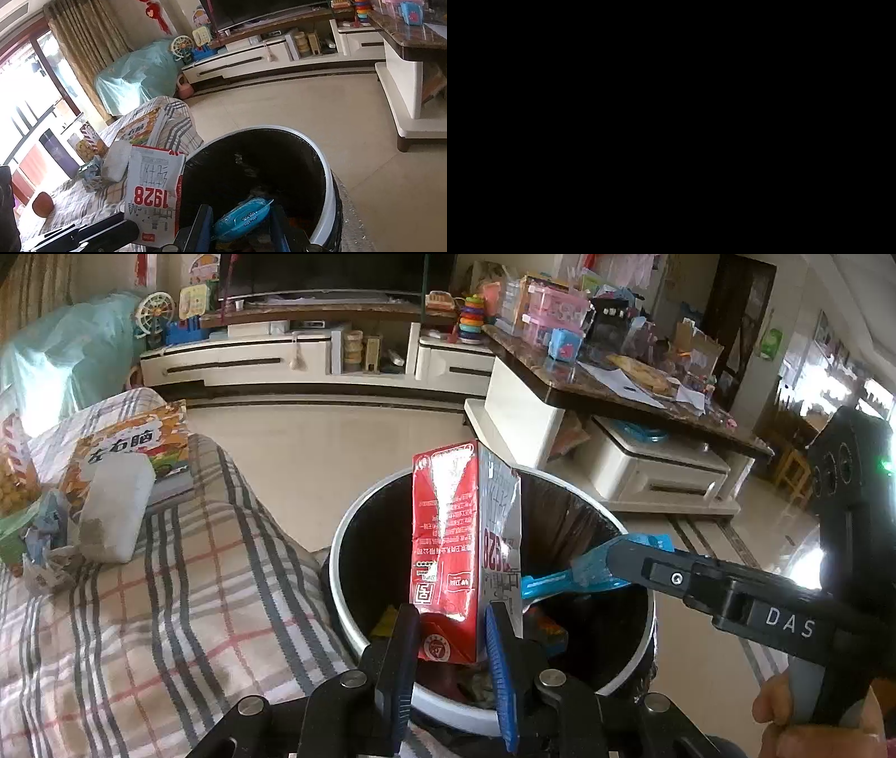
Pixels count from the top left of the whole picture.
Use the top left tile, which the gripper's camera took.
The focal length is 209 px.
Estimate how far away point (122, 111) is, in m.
2.097
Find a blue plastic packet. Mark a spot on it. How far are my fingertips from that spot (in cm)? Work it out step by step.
Where the fingertips would meet: pixel (241, 213), depth: about 12.9 cm
Blue plastic packet: pixel (244, 218), depth: about 10.8 cm
Forward = object depth - fingertip depth = 10.8 - 12.9 = -2.1 cm
Right of the fingertips: about 0.2 cm
Down from the fingertips: about -0.3 cm
Straight-line distance = sqrt(forward^2 + right^2 + down^2) = sqrt((-2.1)^2 + 0.2^2 + (-0.3)^2) = 2.1 cm
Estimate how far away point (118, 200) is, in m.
0.312
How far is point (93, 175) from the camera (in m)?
0.362
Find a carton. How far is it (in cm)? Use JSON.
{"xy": [154, 195], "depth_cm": 15.1}
